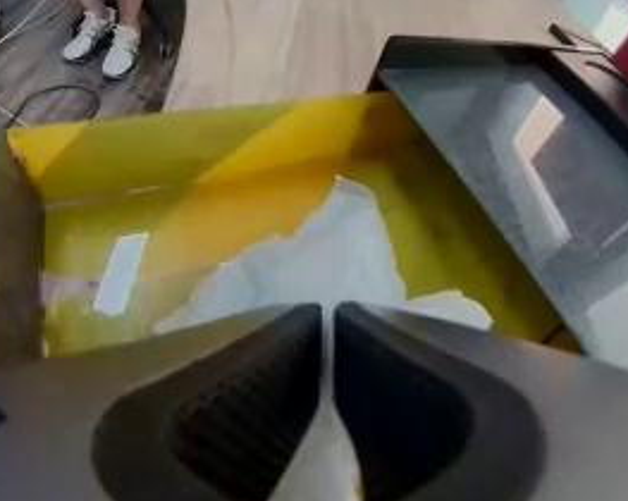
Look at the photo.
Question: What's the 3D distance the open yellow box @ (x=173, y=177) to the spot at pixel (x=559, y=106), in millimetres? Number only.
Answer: 227

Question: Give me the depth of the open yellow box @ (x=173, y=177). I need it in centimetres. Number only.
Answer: 16

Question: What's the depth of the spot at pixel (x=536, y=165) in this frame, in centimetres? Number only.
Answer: 15

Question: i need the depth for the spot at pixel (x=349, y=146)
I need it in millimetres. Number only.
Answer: 185

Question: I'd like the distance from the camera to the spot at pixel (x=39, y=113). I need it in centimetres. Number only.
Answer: 94

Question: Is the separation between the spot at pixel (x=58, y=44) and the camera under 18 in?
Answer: No.

